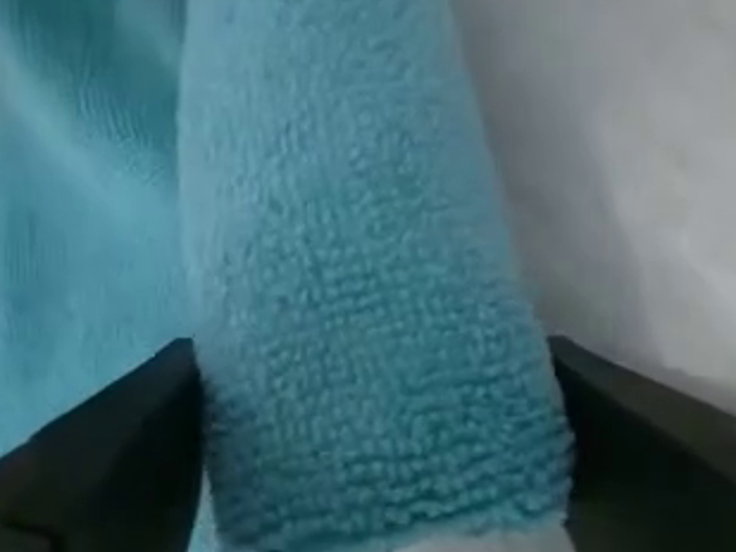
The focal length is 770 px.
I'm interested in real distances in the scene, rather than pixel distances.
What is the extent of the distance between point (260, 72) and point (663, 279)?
0.06 meters

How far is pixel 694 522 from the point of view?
0.07 meters

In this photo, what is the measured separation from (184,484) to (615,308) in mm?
68

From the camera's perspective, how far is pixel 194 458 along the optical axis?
90 mm

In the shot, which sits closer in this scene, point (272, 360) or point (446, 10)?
point (272, 360)

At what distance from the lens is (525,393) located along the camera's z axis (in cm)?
9.1

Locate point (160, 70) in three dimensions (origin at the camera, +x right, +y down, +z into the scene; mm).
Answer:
(-44, -43, 157)

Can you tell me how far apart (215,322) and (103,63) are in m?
0.09

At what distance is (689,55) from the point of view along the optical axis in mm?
114

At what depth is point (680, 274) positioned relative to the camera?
11.3 centimetres

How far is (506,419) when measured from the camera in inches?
3.49

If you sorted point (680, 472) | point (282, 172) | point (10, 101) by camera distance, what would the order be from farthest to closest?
point (10, 101) → point (282, 172) → point (680, 472)

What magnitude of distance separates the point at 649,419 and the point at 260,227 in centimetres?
5.0

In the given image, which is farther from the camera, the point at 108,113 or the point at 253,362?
the point at 108,113

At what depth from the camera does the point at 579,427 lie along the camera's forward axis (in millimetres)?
95

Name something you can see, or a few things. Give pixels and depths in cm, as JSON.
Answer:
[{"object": "thick roll", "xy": [356, 234], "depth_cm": 9.4}]

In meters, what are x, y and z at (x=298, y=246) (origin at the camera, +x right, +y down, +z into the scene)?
(-0.009, -0.004, 0.095)

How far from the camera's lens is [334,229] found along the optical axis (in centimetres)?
9.5
